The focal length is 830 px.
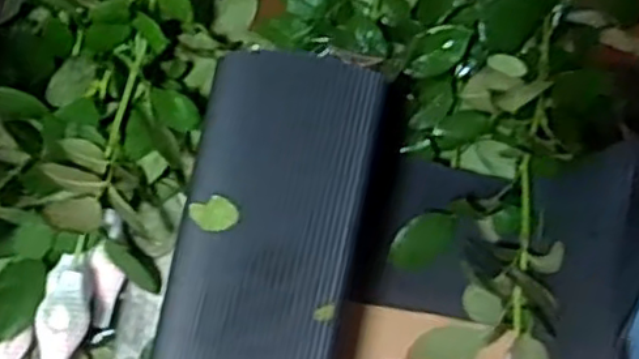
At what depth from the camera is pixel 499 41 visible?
1.975 ft

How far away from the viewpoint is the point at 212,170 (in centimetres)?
42.8

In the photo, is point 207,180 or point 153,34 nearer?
point 207,180

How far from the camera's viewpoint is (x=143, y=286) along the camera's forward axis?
566mm

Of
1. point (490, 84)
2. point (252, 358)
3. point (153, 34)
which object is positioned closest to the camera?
point (252, 358)

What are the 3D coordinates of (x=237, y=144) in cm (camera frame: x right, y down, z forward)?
(-4.2, -1.8, 42.6)

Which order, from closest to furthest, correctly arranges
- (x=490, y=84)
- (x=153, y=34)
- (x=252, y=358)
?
(x=252, y=358) < (x=153, y=34) < (x=490, y=84)

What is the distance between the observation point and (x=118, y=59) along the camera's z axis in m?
0.56

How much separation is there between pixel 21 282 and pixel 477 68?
1.137 feet

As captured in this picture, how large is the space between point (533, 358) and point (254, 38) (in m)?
0.30

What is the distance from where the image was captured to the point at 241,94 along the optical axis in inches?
17.15

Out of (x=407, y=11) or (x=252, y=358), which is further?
(x=407, y=11)

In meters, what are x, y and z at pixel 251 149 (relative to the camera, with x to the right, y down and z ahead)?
(-0.035, -0.015, 0.422)

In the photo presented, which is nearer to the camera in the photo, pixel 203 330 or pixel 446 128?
pixel 203 330

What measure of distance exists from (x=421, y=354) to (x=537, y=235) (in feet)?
0.34

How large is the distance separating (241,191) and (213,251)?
0.109ft

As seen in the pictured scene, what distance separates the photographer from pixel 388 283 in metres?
0.55

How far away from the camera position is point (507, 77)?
1.939 ft

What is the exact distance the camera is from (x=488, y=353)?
1.790ft

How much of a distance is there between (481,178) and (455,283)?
0.09m

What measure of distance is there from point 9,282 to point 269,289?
0.757ft

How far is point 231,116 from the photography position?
0.43 metres

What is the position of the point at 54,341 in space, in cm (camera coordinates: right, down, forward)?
(-16.8, 10.3, 51.5)
